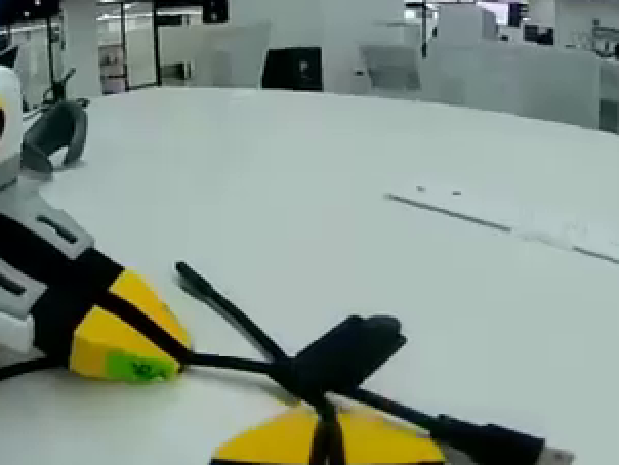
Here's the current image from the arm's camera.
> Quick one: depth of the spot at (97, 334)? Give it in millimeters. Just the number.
162
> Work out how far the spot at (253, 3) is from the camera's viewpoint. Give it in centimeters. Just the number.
292.3
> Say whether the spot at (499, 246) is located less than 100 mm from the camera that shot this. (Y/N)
N
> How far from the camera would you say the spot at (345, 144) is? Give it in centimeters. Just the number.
59.4
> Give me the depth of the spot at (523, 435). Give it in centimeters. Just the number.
12.7
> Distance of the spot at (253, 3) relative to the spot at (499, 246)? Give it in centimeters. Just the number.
320.6
